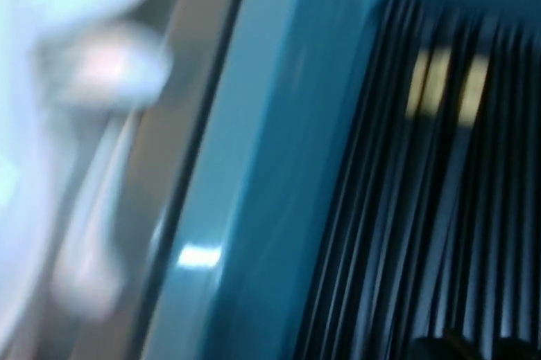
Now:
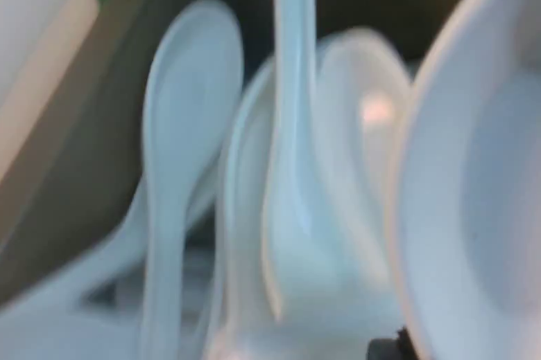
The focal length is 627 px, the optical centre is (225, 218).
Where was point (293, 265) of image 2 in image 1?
out of view
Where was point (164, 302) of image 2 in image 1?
out of view
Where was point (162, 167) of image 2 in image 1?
out of view
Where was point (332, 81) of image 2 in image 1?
out of view
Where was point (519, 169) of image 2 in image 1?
out of view
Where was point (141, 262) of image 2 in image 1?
out of view
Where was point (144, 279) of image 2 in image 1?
out of view
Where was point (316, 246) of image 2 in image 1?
out of view
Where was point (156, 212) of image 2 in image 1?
out of view
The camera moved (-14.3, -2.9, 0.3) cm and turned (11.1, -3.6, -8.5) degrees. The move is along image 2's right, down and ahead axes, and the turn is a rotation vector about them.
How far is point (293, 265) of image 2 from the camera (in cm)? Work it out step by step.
In image 1: out of view, so can't triangulate
Depth ≈ 15.8 cm
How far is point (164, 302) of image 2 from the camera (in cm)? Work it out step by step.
In image 1: out of view, so can't triangulate
Depth ≈ 17.9 cm
